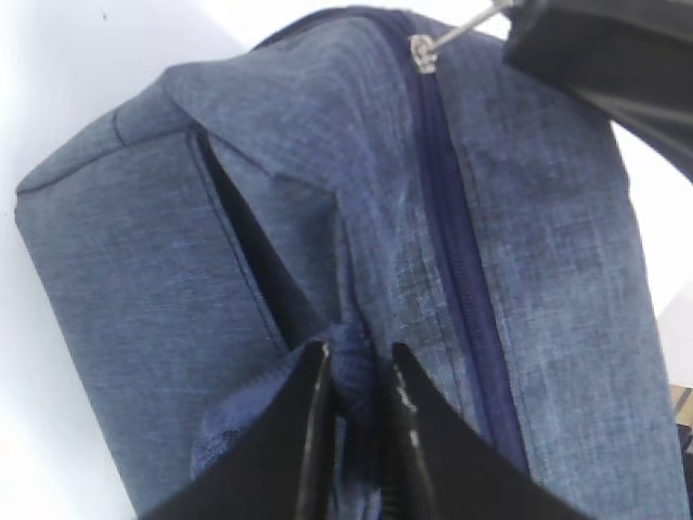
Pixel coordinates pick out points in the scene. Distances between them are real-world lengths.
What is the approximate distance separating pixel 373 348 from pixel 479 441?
0.110 feet

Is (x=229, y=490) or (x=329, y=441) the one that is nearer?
(x=229, y=490)

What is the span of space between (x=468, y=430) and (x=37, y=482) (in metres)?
0.234

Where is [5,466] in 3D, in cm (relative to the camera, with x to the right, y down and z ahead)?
(-14.7, 9.7, 23.1)

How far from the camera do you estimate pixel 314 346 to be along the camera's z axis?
4.52 inches

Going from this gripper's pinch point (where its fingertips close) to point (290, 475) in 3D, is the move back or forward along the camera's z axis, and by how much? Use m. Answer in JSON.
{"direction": "back", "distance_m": 0.050}

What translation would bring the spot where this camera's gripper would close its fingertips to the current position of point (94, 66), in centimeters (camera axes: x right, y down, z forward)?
(-12.0, -11.7, 13.0)

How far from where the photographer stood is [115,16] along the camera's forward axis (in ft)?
0.839

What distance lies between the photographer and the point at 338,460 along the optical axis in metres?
0.103

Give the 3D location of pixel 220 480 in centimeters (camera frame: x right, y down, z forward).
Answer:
(-1.6, 3.0, 6.8)

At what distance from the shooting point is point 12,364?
0.231 meters

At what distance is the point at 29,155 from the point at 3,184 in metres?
0.016

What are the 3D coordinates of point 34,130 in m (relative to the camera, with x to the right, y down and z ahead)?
(-0.137, -0.049, 0.235)

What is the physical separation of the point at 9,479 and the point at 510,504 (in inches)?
9.74

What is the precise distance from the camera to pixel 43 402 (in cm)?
23.8

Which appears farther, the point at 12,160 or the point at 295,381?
the point at 12,160

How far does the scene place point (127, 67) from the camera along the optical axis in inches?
10.23

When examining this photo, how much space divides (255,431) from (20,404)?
203 millimetres

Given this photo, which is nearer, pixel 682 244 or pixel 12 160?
pixel 12 160

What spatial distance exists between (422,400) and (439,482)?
0.075 ft

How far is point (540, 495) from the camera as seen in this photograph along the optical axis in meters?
0.065

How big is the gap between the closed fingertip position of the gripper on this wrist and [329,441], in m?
0.022

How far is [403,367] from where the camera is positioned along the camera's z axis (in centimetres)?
10.2

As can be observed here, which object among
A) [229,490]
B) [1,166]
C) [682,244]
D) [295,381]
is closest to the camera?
[229,490]

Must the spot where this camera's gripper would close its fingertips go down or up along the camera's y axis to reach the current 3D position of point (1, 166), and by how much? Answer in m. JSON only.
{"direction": "up", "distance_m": 0.068}

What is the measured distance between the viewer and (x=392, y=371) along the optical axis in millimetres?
101

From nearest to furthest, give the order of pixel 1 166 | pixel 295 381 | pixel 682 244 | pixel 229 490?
1. pixel 229 490
2. pixel 295 381
3. pixel 1 166
4. pixel 682 244
